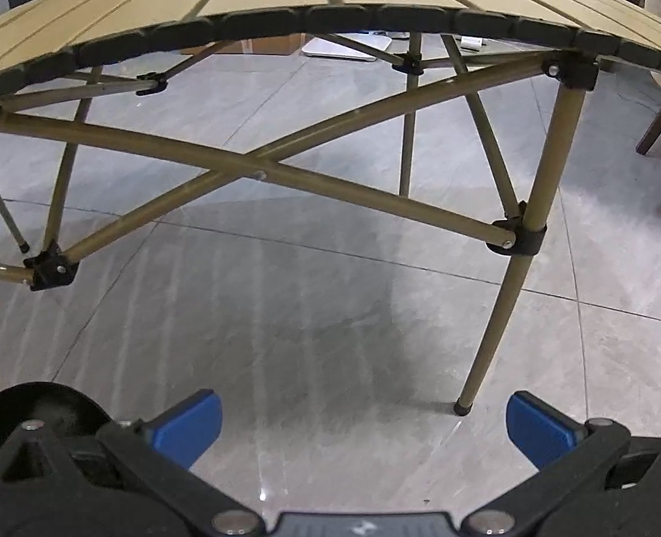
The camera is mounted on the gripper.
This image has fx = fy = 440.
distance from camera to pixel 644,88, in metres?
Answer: 1.513 meters
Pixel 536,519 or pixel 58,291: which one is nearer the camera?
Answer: Pixel 536,519
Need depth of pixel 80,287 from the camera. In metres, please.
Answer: 0.723 meters
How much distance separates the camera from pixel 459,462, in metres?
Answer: 0.501 meters
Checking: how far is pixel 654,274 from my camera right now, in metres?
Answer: 0.717 meters
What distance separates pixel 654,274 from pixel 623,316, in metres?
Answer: 0.175 meters
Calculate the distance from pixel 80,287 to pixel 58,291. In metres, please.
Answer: 0.051 meters
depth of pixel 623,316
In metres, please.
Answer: 0.648 meters
